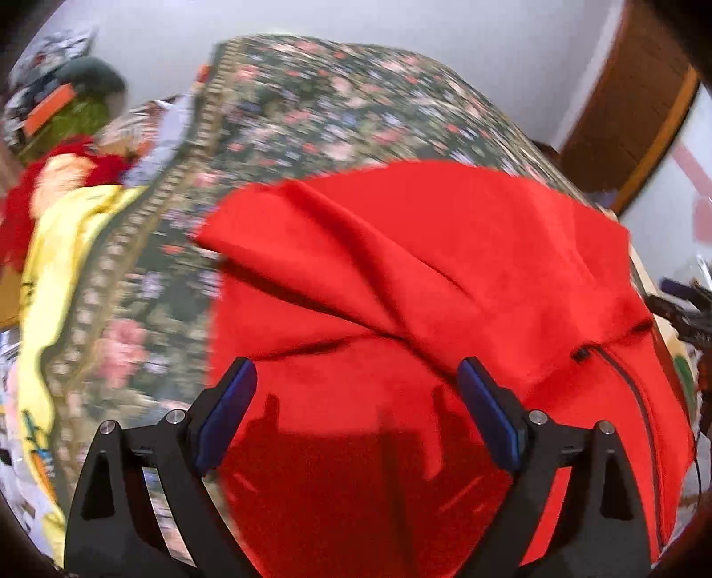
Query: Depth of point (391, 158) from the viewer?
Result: about 27.3 cm
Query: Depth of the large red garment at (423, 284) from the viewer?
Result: about 16.7 cm
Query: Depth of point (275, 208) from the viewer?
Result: about 23.1 cm
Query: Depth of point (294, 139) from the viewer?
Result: about 34.2 cm
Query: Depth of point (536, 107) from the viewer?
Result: about 130.7 cm
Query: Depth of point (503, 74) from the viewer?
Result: about 111.1 cm
